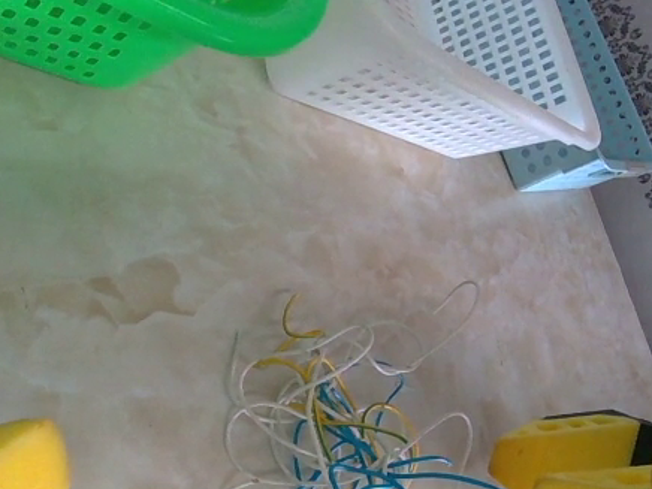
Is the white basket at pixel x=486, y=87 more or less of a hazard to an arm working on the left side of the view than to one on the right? Less.
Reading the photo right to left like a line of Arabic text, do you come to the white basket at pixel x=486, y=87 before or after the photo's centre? Before.
